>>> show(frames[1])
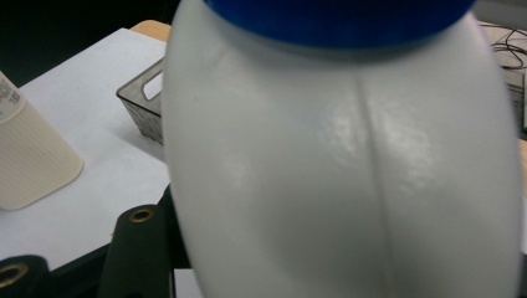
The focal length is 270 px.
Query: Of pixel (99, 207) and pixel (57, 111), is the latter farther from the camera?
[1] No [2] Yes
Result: 2
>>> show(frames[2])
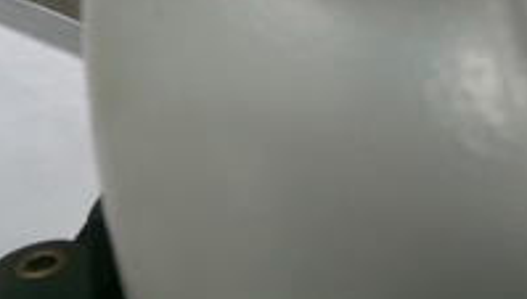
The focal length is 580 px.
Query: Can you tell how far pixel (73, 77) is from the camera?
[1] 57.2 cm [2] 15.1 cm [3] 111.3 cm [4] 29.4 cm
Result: 4
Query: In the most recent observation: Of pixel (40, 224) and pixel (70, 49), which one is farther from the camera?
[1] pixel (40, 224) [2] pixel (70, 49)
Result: 2
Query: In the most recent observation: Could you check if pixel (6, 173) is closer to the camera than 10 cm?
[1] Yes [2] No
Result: 2
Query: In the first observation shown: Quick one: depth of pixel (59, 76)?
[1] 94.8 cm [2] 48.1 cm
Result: 2
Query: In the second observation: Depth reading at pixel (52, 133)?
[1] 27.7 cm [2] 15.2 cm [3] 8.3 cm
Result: 1
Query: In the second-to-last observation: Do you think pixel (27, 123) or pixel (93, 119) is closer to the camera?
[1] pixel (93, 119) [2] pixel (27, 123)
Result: 2
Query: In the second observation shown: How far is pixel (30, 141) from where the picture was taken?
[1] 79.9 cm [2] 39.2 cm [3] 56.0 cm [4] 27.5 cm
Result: 4
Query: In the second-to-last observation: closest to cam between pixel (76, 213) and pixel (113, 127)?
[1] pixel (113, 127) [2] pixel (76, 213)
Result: 2
